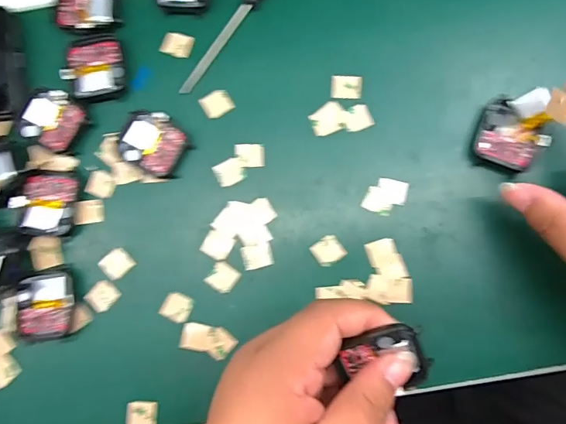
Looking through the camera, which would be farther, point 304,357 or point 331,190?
point 331,190

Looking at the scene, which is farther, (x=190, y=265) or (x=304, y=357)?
(x=190, y=265)

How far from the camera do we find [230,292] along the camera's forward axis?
283 millimetres

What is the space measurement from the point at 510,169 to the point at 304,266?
144 millimetres

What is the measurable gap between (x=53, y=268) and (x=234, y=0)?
0.216 meters

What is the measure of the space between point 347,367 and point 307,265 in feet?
0.248

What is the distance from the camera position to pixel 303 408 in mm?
192

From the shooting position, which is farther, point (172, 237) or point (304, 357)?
point (172, 237)

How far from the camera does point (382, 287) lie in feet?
0.908

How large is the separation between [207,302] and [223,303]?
11mm

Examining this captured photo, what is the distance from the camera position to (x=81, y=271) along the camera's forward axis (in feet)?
0.949

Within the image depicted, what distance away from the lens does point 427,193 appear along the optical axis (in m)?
0.278

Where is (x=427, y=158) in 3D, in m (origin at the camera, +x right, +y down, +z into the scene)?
(0.094, -0.035, 0.280)

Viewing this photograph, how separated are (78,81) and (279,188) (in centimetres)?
15.5

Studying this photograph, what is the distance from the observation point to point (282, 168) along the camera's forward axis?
28.6cm

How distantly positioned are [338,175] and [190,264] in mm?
113

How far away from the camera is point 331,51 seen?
28.8 centimetres

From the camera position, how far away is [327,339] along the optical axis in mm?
199

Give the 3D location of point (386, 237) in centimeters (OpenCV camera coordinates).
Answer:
(6.7, 1.6, 27.9)

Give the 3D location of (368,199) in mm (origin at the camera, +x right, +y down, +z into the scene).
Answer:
(56, -8, 281)

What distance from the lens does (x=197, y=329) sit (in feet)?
0.920
